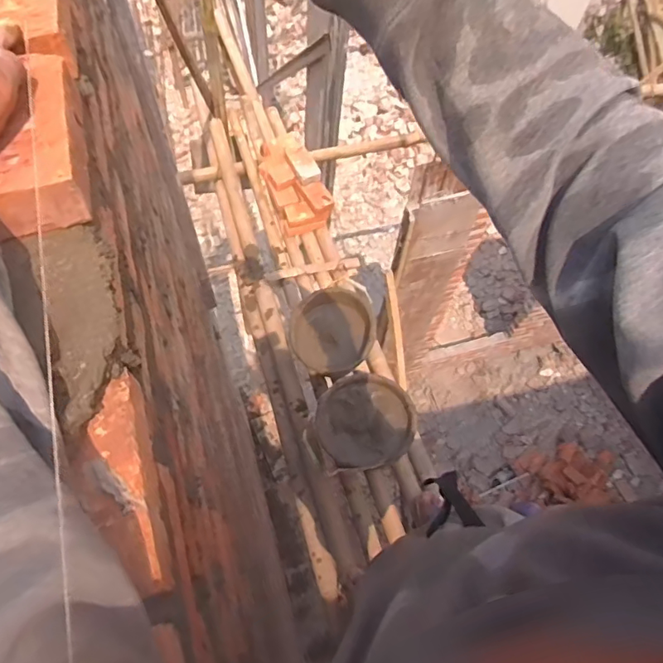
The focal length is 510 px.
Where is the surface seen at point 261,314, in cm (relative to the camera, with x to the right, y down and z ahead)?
(-23.4, -5.7, 169.7)

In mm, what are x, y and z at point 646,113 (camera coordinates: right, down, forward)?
(179, -124, 289)

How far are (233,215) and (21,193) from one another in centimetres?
156.5

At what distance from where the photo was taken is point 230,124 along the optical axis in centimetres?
205.5

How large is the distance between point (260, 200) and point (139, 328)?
1.529 meters

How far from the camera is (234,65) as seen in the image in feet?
6.737

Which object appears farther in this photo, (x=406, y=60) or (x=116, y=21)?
(x=116, y=21)

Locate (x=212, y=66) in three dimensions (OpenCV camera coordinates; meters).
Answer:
(-0.461, -1.027, 1.971)

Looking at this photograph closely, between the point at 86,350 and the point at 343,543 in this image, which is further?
the point at 343,543

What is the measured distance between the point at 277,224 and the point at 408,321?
0.969 meters

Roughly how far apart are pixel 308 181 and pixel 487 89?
5.006ft

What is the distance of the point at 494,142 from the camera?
305 millimetres

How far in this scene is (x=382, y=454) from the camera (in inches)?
53.63

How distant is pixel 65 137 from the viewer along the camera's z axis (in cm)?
37.0

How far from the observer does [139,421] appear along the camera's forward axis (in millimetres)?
354

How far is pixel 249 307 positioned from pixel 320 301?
12.38 inches

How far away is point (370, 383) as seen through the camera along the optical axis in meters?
1.432

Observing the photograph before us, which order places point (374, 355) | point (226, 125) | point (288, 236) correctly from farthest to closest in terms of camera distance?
point (226, 125) > point (288, 236) > point (374, 355)

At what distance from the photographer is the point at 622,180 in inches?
11.52

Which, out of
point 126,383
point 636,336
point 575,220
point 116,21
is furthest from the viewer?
point 116,21

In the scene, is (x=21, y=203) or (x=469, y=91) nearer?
(x=469, y=91)

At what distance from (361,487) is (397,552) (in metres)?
0.854

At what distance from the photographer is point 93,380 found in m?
0.327
